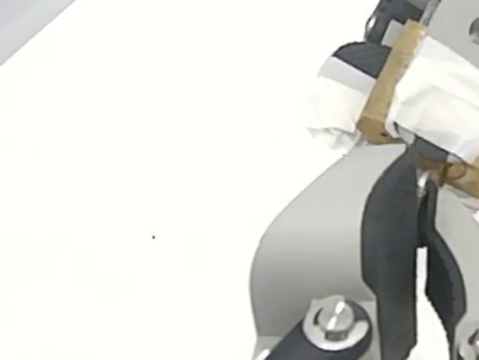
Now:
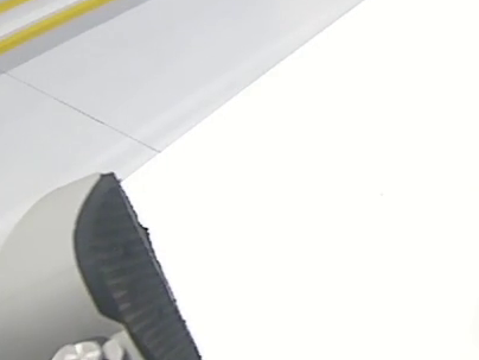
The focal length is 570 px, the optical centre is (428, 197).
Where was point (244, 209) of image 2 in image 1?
out of view
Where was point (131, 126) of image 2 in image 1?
out of view
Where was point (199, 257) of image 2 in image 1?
out of view
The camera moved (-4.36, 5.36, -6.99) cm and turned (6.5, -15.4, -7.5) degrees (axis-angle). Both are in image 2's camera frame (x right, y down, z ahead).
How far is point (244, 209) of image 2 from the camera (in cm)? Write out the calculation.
Match in image 1: out of view, so can't triangulate
Depth ≈ 45.5 cm
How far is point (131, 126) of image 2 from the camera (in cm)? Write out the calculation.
Match in image 1: out of view, so can't triangulate
Depth ≈ 154.4 cm
